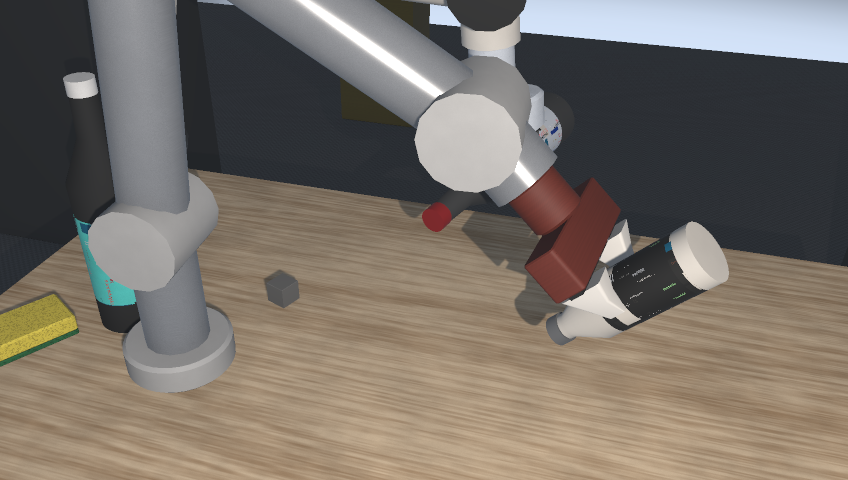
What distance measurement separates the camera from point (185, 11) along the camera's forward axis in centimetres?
268.1

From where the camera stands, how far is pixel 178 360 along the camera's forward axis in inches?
31.59

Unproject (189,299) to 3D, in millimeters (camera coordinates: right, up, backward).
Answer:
(-244, -62, -787)

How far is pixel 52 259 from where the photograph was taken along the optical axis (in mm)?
1025

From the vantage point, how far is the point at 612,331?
691mm

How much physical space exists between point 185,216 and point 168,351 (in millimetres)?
161

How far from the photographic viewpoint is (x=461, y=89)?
61.4cm

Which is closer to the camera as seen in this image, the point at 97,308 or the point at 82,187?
the point at 82,187

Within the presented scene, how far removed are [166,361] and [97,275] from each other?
14.1 cm

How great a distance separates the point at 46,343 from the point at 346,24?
0.542 m

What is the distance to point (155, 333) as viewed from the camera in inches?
31.34

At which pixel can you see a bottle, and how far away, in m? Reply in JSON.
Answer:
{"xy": [650, 284], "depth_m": 0.646}

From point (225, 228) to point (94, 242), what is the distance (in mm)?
374

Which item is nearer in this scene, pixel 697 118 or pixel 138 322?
pixel 138 322

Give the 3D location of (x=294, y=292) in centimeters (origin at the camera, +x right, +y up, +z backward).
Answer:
(-16.2, -6.6, -94.5)

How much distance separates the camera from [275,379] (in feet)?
2.725

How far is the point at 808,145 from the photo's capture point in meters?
3.650

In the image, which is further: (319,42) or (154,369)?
(154,369)
